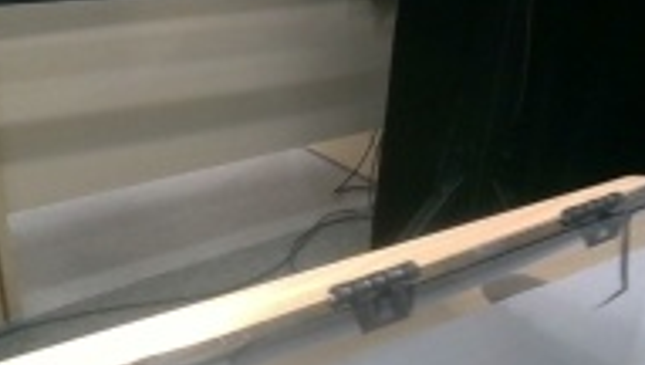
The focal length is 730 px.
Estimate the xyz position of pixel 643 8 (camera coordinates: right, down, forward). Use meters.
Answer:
(0.539, -0.290, 1.327)

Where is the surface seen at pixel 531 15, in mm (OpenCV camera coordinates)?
(368, -293, 1377)

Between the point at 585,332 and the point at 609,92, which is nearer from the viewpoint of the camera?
the point at 585,332

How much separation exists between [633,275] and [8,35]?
120.9cm

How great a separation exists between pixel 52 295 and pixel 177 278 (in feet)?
0.927

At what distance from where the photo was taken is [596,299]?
0.283 metres

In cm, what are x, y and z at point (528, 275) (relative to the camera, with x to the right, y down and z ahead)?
(6.8, 3.1, 24.7)

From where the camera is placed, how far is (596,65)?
1.417m

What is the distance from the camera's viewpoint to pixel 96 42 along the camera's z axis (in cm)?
136.4

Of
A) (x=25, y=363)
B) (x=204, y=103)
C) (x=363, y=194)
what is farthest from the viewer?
(x=363, y=194)

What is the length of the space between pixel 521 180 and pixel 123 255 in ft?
3.023

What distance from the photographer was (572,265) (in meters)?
0.263

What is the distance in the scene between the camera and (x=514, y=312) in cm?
25.1

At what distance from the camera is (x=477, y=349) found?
0.808ft

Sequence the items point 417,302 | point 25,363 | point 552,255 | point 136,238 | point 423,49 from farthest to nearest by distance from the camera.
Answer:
point 136,238 → point 423,49 → point 25,363 → point 552,255 → point 417,302

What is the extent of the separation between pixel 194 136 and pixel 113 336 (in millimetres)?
1234

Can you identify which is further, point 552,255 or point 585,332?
point 585,332

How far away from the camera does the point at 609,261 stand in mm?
277

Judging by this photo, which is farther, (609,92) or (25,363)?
(609,92)

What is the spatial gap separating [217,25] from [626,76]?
77.3 cm

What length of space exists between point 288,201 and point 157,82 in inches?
27.67

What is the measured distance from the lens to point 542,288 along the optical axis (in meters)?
0.257

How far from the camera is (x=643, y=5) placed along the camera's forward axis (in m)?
1.326
